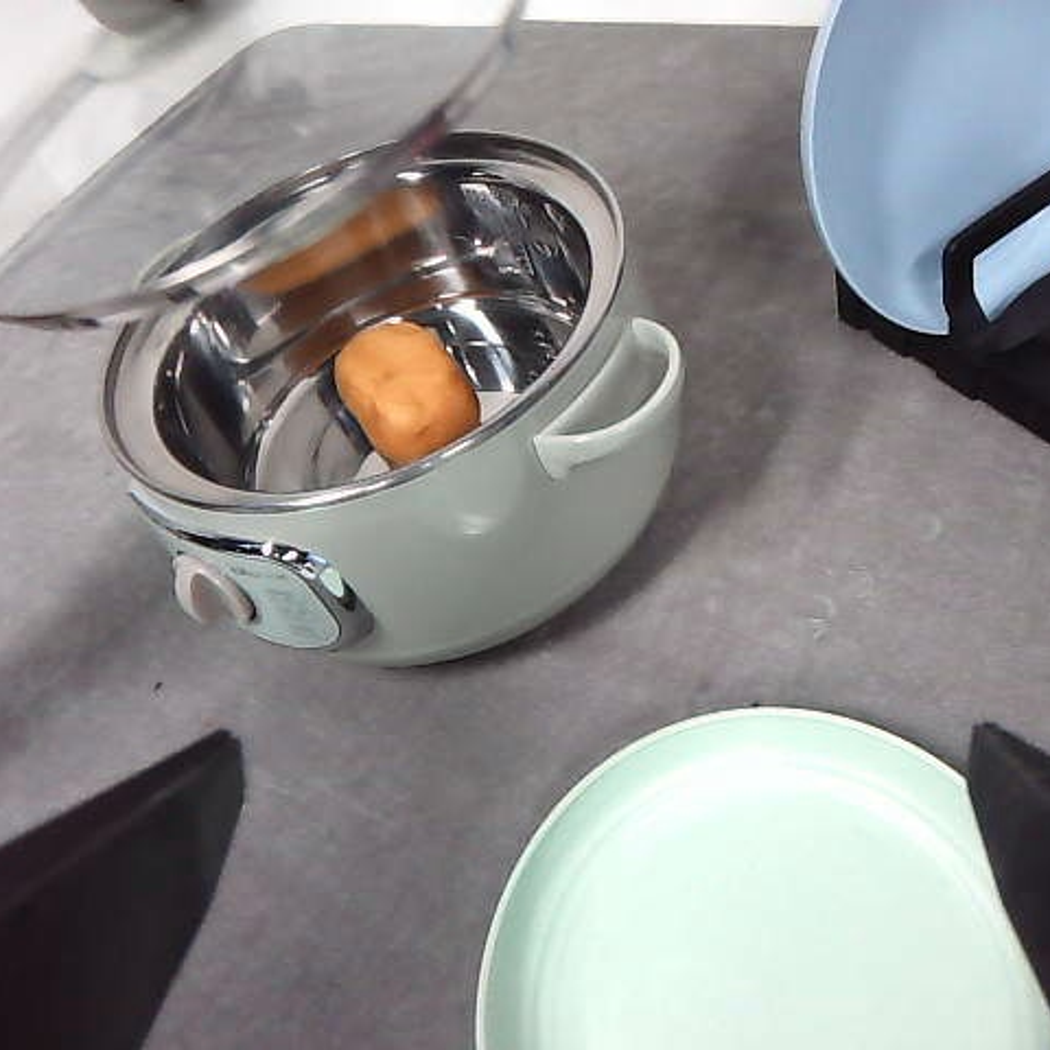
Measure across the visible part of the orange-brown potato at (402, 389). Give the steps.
Real span ≈ 5.2 cm
Edges: (358, 419), (451, 358)
Span in pixels = √((451 − 358)² + (419 − 358)²) = 111 px
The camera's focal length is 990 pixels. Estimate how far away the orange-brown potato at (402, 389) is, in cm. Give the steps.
Distance = focal length × real span / span in pixels = 990 × 5.2 / 111 = 46.4 cm
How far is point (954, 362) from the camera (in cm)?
48.6
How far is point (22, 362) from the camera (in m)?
0.711
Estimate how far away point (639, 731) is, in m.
0.420
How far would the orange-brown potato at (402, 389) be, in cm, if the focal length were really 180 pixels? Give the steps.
Distance = focal length × real span / span in pixels = 180 × 5.2 / 111 = 8.4 cm
